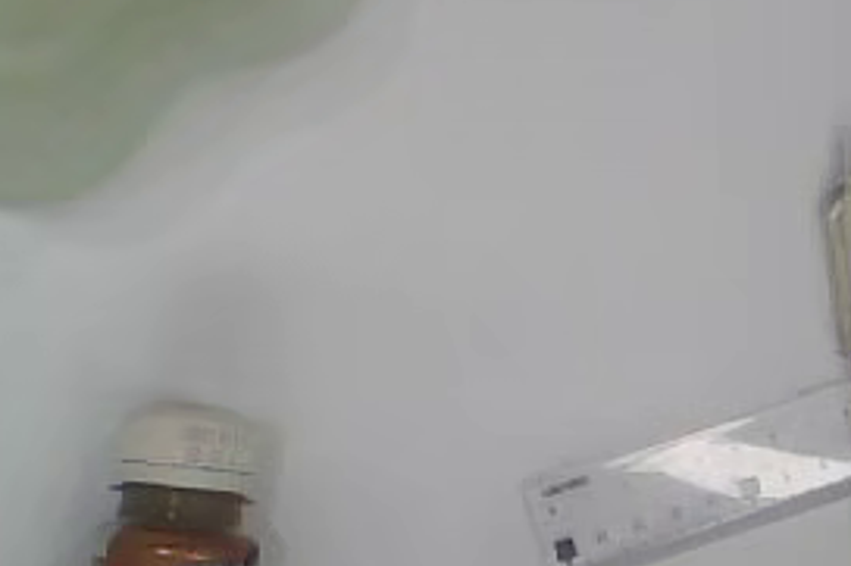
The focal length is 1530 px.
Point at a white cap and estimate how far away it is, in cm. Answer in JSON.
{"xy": [186, 445], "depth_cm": 34.4}
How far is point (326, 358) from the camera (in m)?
0.387
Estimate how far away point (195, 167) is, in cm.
38.5
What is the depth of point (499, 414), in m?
0.393
